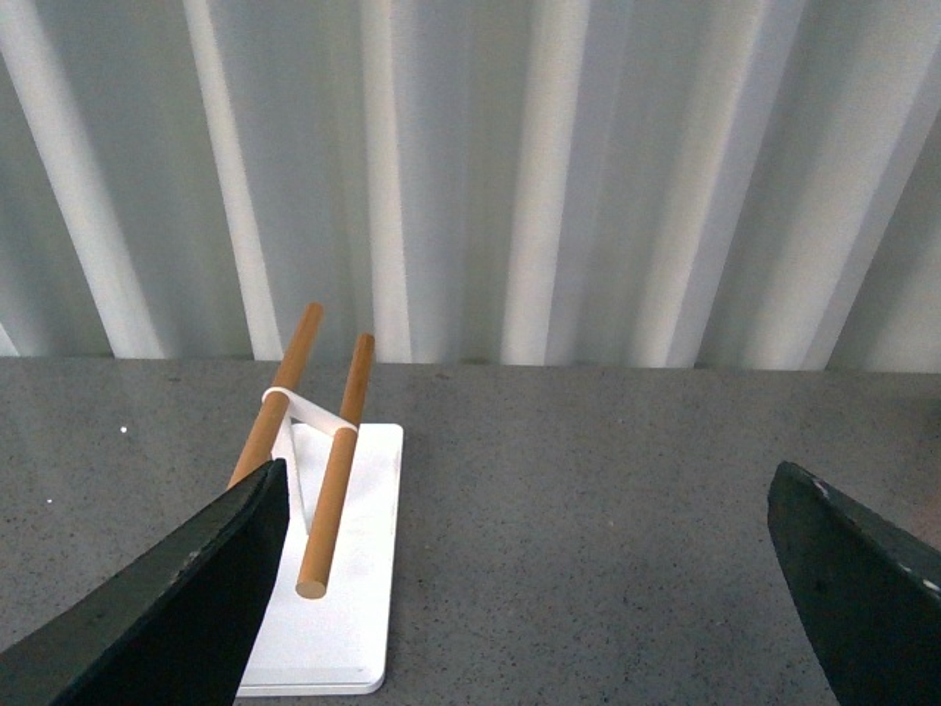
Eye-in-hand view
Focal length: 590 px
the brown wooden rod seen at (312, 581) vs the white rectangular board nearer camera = The brown wooden rod
